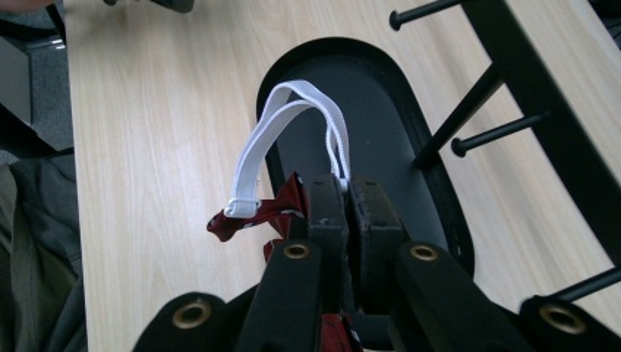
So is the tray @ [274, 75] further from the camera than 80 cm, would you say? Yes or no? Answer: no
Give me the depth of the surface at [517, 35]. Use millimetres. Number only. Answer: 133
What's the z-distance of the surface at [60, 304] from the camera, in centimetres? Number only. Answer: 37
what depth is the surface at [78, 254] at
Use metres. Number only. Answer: 0.39
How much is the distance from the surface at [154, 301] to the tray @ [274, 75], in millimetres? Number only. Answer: 252
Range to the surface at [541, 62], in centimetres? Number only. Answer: 13
